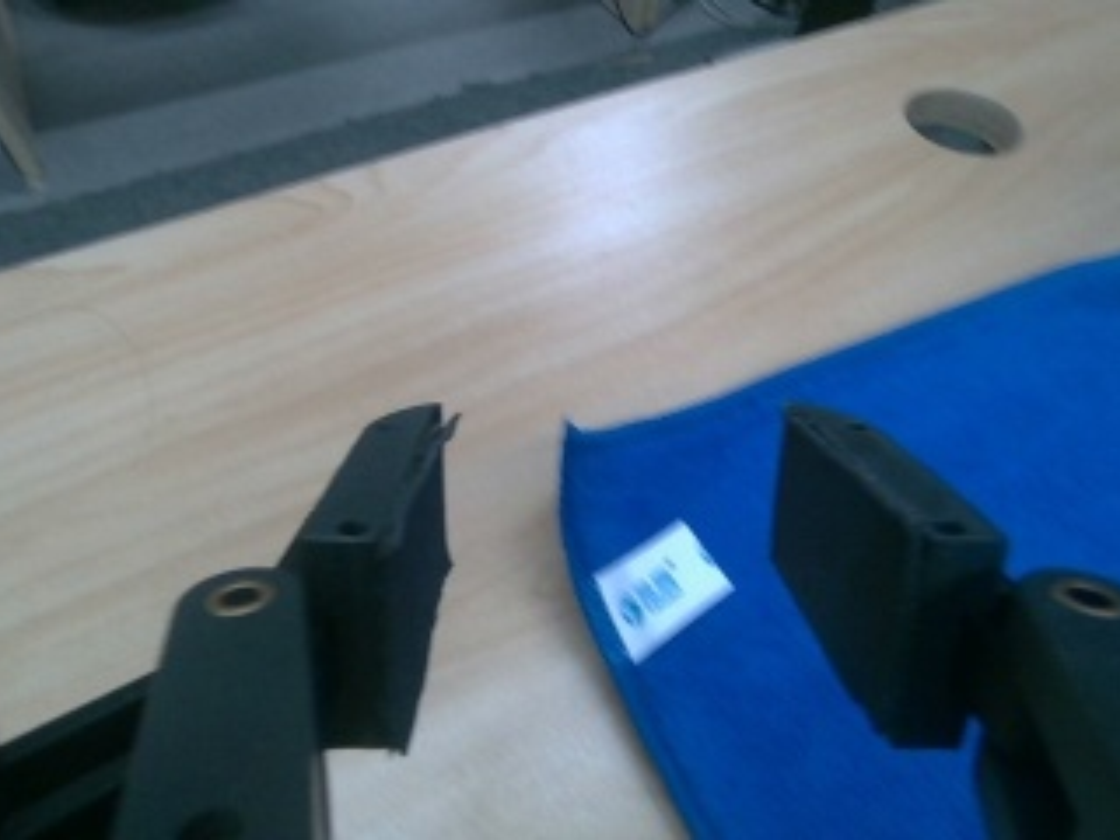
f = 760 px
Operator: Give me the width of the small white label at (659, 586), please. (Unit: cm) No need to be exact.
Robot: My estimate is 2cm.
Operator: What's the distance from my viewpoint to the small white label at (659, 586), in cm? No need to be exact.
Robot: Its depth is about 19cm.
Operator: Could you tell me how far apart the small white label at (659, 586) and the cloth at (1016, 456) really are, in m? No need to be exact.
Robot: Estimated: 0.12m.
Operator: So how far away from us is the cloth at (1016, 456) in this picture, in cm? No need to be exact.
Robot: I'd say 22cm.
